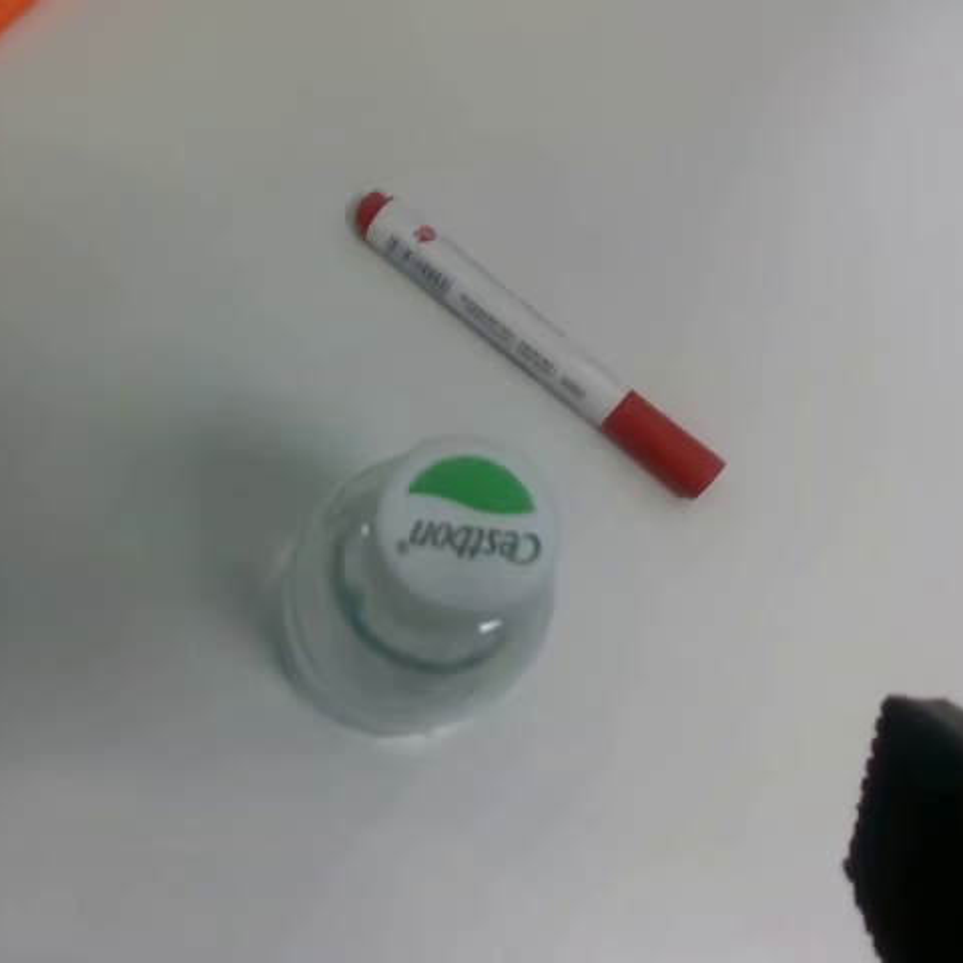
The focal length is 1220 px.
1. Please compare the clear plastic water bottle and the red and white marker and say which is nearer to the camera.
The clear plastic water bottle
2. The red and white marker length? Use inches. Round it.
6 inches
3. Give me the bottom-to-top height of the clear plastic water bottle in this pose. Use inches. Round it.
7 inches
